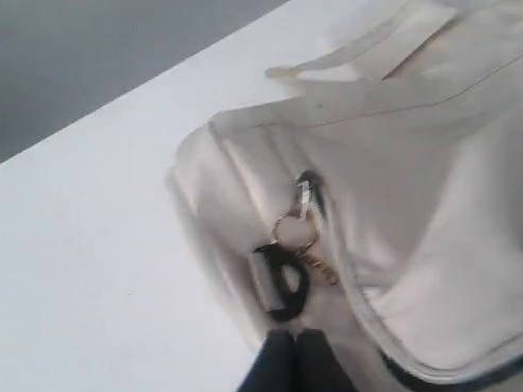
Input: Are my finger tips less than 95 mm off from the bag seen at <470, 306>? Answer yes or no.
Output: No.
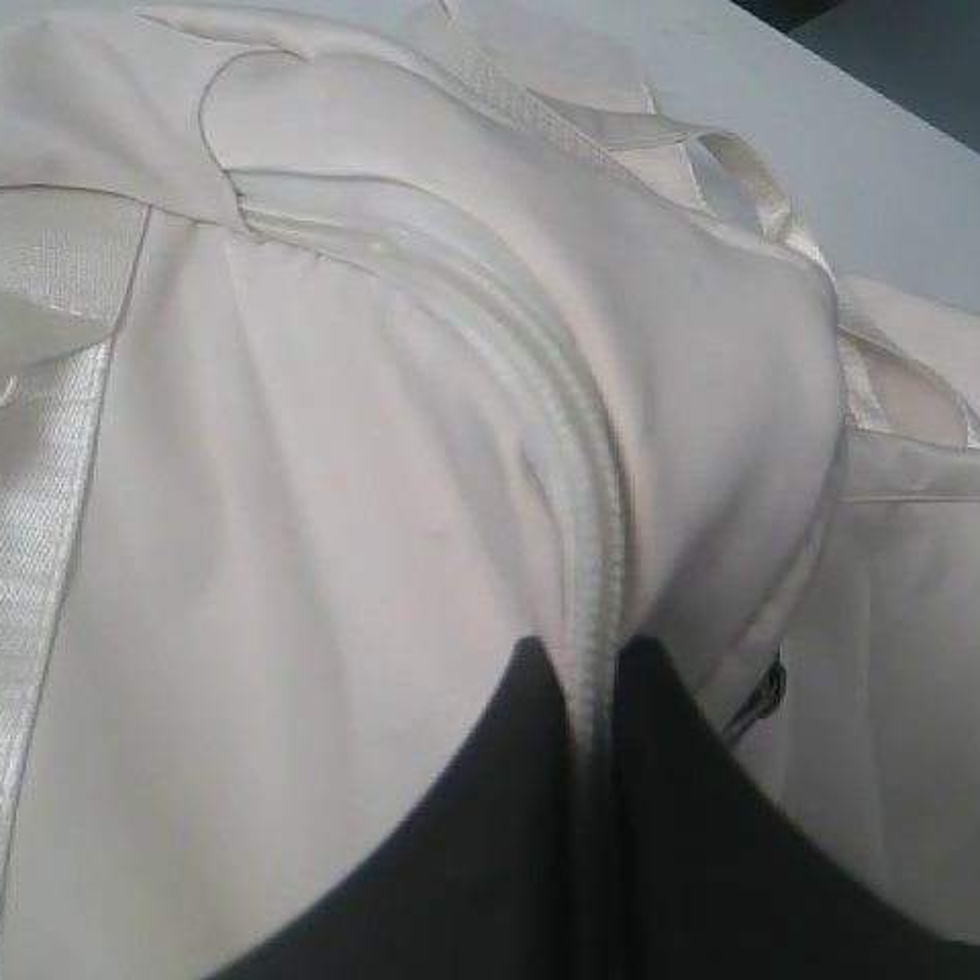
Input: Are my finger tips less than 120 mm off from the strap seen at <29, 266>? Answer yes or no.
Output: No.
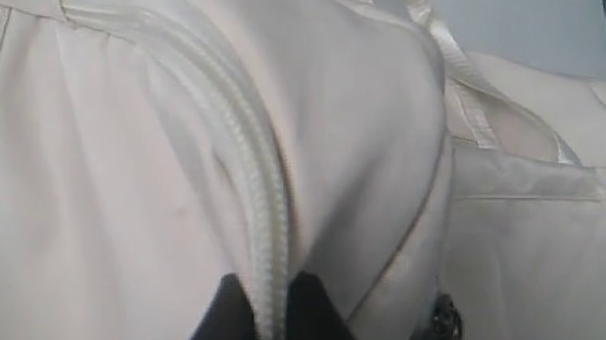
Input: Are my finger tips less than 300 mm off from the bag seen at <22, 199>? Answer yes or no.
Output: Yes.
